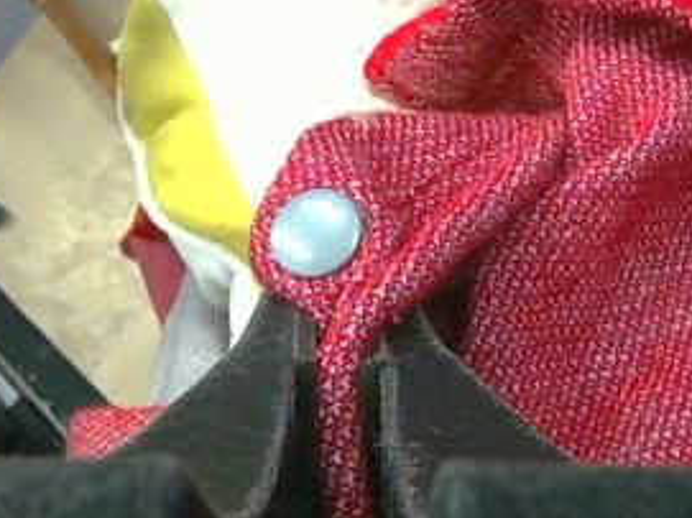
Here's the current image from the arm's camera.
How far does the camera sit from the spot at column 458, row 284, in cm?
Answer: approx. 13.0 cm
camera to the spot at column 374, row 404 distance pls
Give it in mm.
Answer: approx. 96 mm
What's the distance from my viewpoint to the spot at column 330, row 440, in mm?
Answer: approx. 100 mm
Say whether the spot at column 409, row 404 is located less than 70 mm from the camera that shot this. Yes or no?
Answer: no
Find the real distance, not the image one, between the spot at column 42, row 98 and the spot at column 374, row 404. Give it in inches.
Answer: approx. 26.5 in
